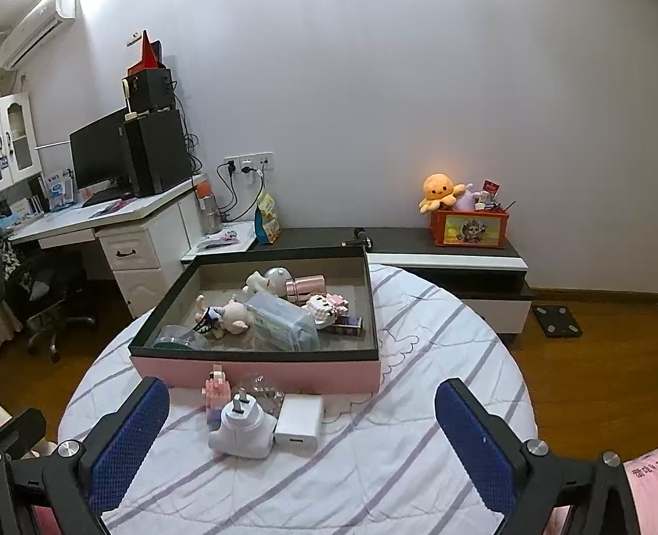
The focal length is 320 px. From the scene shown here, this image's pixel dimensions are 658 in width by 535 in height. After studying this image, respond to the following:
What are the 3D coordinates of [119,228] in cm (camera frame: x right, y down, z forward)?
(-83.4, -17.4, 107.8)

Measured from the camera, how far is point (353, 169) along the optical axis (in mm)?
1412

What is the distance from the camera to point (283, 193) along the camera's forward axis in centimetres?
150.6

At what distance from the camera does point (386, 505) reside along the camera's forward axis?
19.8cm

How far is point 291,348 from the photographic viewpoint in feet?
1.12

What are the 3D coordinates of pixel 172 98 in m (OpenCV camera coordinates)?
(-0.710, -0.816, 1.218)

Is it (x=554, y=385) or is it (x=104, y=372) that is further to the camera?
(x=554, y=385)

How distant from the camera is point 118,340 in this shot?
39.8 cm

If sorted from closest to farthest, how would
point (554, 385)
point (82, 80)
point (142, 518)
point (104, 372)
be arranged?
point (142, 518) → point (104, 372) → point (554, 385) → point (82, 80)

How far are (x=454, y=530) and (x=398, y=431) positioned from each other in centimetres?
11.1

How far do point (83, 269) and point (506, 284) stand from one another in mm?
2272

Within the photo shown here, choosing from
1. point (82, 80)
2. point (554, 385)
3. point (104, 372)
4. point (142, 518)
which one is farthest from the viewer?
point (82, 80)

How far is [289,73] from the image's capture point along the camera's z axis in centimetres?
123.1

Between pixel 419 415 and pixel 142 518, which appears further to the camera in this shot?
pixel 419 415

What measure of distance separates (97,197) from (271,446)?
5.943 ft

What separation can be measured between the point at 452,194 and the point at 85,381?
131.9 centimetres

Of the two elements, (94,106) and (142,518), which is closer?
(142,518)

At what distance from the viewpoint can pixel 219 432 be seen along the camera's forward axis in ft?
0.78

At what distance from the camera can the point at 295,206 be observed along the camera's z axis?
1.53 metres

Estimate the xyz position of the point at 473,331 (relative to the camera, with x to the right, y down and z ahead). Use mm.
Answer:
(187, 79, 376)

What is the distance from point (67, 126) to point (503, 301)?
2.65 metres

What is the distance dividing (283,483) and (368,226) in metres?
1.38

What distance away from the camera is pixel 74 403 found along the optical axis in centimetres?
28.0
